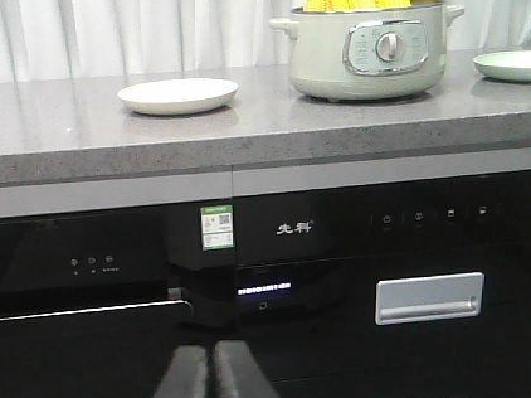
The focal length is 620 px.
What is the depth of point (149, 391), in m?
0.966
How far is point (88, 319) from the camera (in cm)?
89.4
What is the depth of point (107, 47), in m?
1.383
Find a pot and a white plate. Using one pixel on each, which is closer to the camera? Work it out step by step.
Pot: pixel (355, 54), depth ~ 90.0 cm
White plate: pixel (522, 66), depth ~ 99.6 cm
Comparison: 90.0 < 99.6
Closer to the camera: pot
